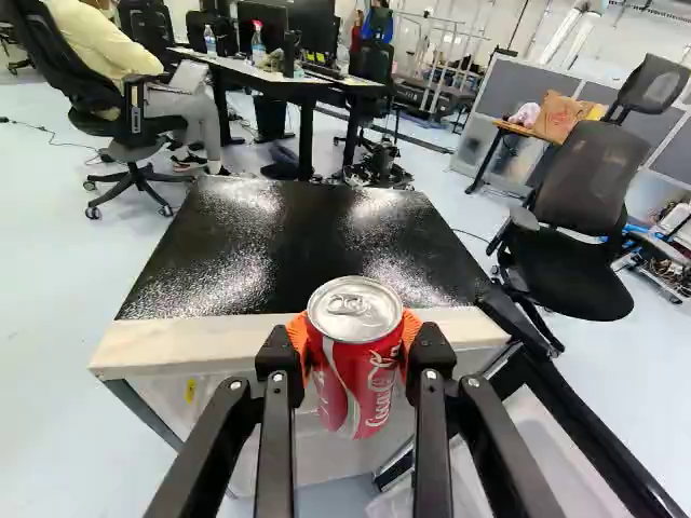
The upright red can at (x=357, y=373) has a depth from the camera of fourteen centimetres.
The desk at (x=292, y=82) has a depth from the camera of one hundred fifty-three centimetres.
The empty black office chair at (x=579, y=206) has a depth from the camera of one hundred seventeen centimetres.
